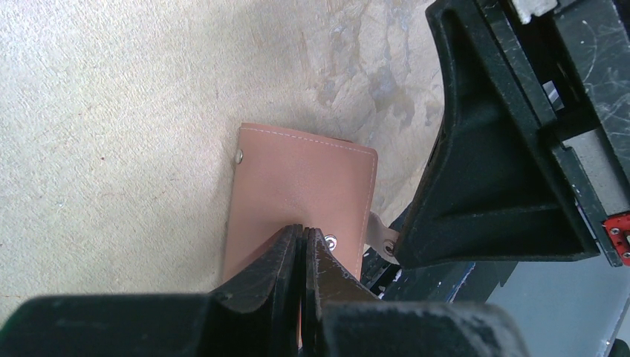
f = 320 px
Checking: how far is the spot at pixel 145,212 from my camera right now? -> Estimated at 5.4 inches.
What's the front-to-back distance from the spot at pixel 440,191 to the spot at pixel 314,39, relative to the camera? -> Close to 1.7 inches.
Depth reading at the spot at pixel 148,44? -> I'd estimate 5.1 inches.
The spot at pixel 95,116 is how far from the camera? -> 4.8 inches from the camera.
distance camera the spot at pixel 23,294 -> Roughly 4.6 inches from the viewpoint.
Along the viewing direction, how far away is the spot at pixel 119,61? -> About 4.9 inches.
